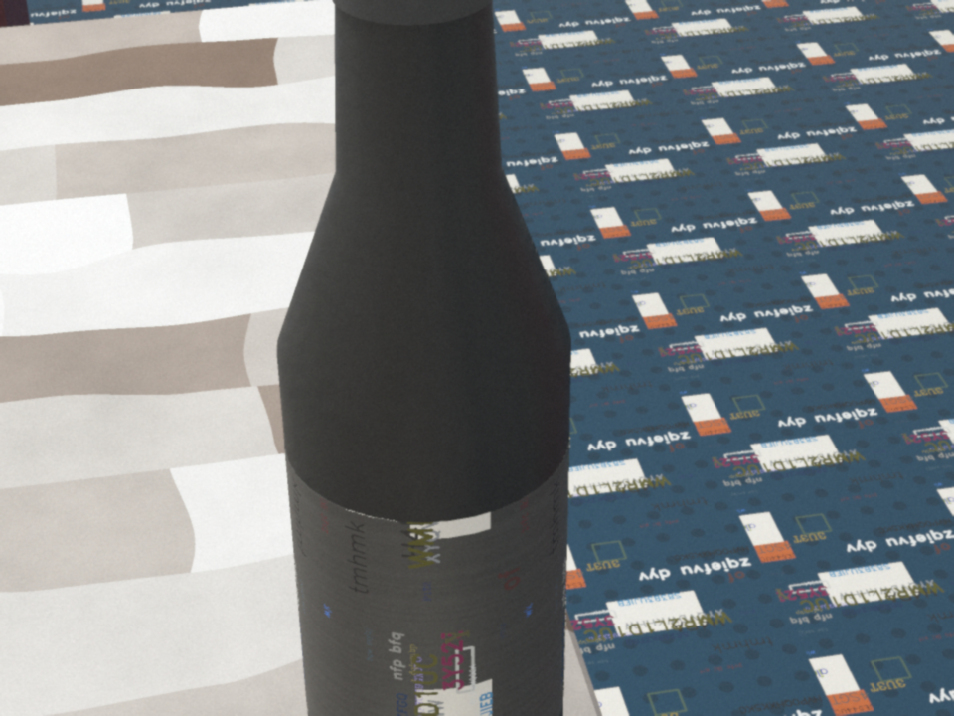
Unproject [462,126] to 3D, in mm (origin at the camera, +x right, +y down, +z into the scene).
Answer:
(-3, -42, 335)

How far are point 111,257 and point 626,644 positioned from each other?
1.21 meters

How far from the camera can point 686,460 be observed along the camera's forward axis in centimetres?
204.2

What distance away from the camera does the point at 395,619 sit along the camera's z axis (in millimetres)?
380

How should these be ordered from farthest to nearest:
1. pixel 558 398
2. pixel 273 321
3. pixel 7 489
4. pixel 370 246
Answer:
pixel 273 321 > pixel 7 489 > pixel 558 398 > pixel 370 246

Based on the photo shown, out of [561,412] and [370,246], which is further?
[561,412]

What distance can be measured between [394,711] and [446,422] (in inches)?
3.07

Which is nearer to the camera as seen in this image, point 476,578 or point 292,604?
point 476,578

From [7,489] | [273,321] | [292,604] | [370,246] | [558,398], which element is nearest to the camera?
[370,246]

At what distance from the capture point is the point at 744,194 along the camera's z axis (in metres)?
2.53

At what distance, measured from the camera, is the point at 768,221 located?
8.109 ft

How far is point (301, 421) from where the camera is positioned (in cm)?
36.6

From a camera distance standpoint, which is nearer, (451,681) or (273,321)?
(451,681)

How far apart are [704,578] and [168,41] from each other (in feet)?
3.86

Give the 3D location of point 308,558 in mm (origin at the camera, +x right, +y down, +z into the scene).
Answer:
(-35, 42, 387)

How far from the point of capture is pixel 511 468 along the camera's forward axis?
36.4cm

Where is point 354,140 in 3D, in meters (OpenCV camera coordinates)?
(-0.022, -0.040, 0.339)

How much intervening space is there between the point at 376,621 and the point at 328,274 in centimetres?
7.6

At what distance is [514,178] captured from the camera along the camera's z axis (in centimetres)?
257.6

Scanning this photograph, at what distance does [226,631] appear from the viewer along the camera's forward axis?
50.7 cm

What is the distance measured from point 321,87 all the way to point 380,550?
0.44 m

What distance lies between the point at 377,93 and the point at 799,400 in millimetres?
1848

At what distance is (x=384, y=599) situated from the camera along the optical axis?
378 mm
